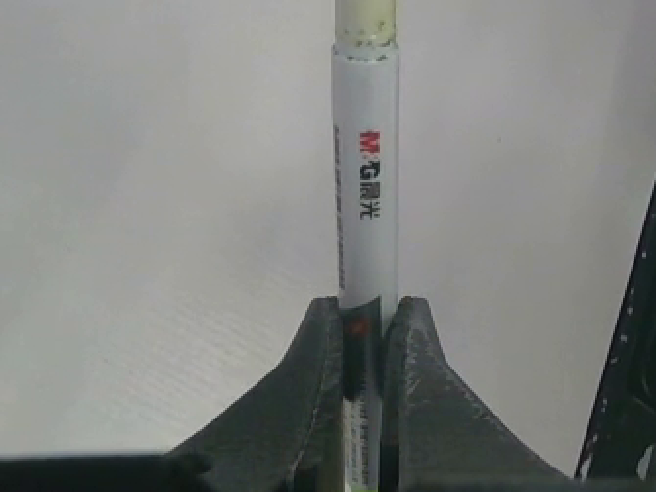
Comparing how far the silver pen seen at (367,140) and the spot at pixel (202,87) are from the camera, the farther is the spot at pixel (202,87).
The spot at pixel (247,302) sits 27 cm from the camera.
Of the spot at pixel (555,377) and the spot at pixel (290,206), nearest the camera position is the spot at pixel (290,206).
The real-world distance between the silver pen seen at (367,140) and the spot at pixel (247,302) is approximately 16 cm.
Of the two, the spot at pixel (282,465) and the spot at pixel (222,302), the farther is the spot at pixel (222,302).
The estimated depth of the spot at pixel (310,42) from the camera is 29 cm.
